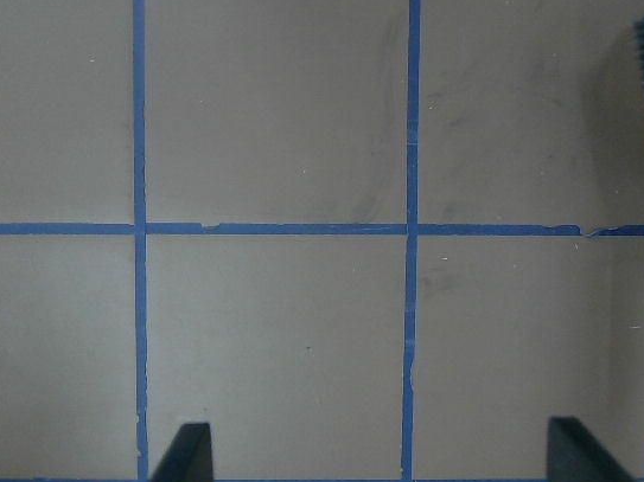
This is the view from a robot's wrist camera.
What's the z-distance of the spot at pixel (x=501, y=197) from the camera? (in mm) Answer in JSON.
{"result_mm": 492}

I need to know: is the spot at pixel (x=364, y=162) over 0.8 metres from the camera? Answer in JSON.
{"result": false}

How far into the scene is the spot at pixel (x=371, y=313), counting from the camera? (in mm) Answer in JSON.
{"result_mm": 503}

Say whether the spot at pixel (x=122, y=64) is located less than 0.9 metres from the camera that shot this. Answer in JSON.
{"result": true}

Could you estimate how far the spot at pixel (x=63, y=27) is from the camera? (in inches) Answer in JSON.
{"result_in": 19.1}

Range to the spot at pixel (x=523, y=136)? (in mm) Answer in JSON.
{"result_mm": 487}

